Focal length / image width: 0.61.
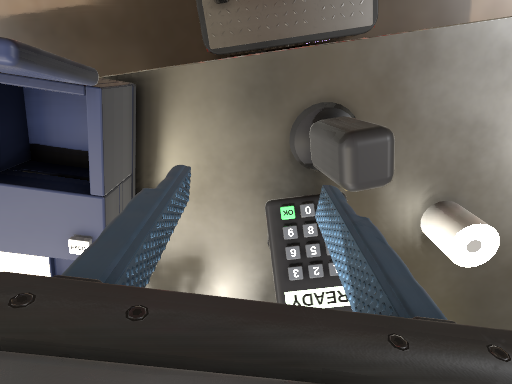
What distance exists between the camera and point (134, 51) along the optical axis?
1.160 metres

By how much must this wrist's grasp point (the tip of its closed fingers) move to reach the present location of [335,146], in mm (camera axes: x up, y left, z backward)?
(43, -75, -87)

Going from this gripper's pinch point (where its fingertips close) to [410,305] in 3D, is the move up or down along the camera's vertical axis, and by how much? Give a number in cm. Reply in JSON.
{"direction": "down", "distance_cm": 3.6}

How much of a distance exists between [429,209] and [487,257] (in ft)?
0.283

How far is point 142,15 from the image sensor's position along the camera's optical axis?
1.118 meters

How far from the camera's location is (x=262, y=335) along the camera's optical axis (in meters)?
0.068

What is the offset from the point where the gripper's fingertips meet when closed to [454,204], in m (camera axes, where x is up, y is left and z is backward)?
(-0.016, -0.266, -0.215)

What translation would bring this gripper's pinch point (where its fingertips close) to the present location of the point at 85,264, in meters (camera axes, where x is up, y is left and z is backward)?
(-0.022, 0.052, 0.111)

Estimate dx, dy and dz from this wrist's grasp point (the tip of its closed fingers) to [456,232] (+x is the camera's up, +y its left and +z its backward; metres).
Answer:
(-0.048, -0.238, -0.166)

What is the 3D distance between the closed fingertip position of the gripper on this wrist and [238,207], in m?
0.233

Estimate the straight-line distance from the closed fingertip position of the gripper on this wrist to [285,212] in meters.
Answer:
0.132

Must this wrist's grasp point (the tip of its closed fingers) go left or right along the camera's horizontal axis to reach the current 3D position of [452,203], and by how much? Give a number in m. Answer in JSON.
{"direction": "right", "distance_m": 0.265}

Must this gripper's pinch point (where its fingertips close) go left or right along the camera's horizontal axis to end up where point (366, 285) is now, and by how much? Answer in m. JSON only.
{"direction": "right", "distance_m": 0.043}

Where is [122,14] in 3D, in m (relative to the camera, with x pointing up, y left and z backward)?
(0.626, 0.471, -1.117)

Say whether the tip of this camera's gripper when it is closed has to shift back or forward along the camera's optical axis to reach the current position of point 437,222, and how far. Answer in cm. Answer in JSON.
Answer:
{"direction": "forward", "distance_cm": 20.2}

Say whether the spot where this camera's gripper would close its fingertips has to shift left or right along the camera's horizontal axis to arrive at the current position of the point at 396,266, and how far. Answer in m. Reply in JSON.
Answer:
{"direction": "right", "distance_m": 0.055}

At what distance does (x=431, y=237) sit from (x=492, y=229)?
6.9cm

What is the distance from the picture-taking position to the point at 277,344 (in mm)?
66

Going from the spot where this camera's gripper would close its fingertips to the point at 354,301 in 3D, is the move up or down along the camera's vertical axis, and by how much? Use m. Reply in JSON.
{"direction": "down", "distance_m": 0.045}

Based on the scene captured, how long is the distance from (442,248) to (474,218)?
5.1 centimetres
